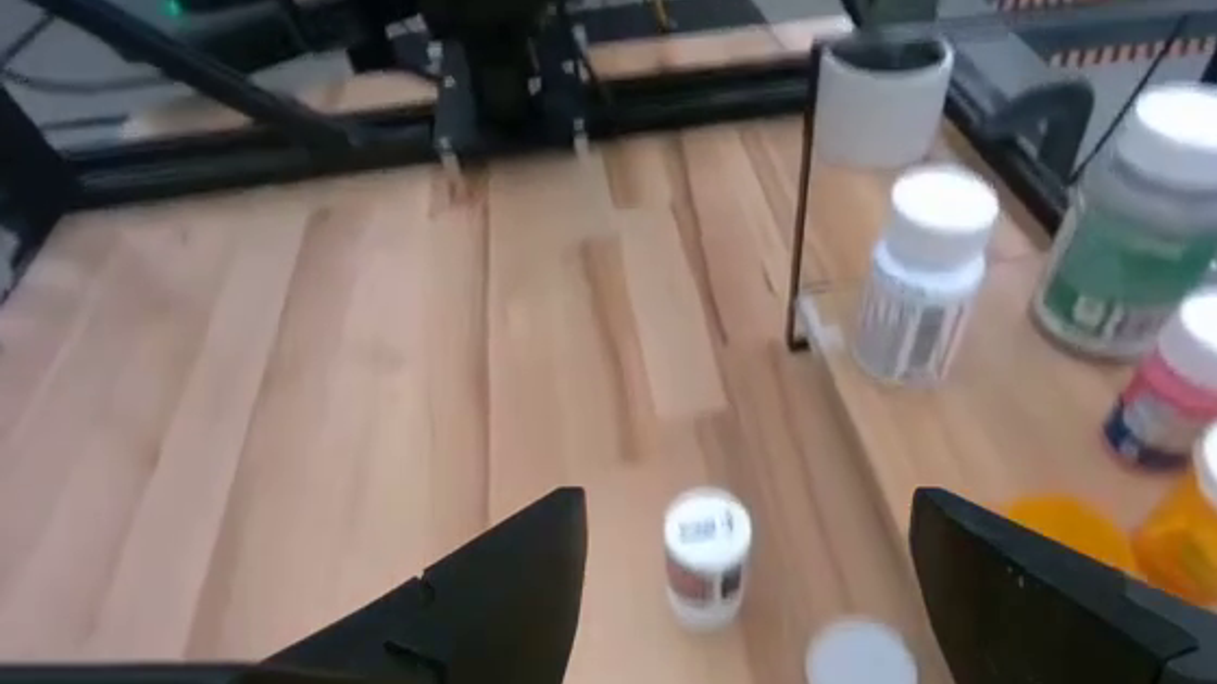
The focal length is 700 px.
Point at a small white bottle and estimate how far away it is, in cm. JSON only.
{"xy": [707, 556], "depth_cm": 26.4}
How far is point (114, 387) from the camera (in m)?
0.426
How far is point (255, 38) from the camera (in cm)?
64.0
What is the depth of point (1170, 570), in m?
0.260
